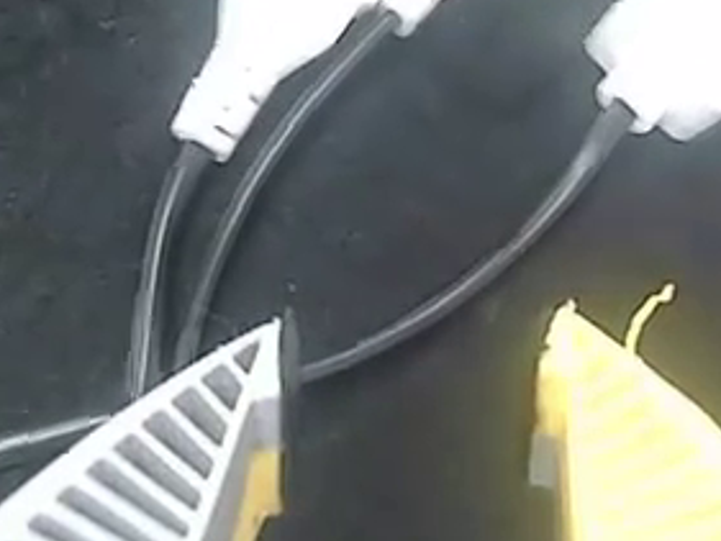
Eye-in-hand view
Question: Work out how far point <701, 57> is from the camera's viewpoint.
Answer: 20.6 centimetres

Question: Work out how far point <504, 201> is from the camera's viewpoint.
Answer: 20.0 centimetres

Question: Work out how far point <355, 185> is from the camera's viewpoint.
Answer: 19.0 centimetres

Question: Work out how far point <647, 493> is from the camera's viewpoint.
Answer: 10.4 centimetres

